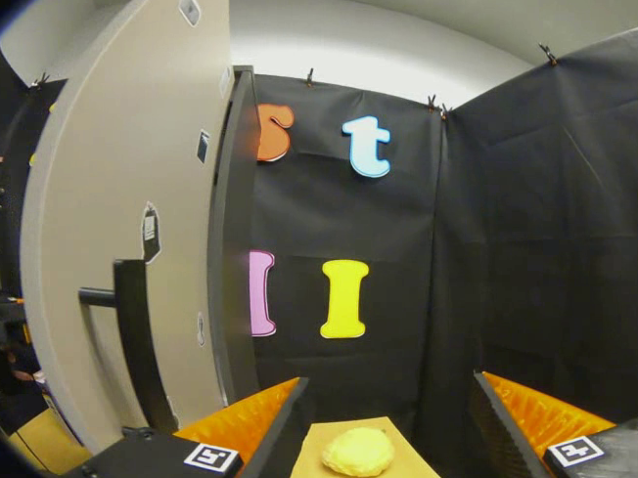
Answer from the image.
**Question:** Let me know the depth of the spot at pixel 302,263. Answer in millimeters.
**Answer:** It's roughly 1012 millimeters from the lens.

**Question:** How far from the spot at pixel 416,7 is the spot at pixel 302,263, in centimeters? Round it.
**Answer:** 174 centimeters

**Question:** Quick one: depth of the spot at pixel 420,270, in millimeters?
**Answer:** Close to 1092 millimeters.

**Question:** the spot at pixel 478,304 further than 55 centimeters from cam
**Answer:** yep

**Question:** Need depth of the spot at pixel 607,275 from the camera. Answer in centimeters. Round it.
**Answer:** Its depth is about 47 centimeters.

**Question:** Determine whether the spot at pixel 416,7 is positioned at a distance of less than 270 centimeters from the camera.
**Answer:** yep

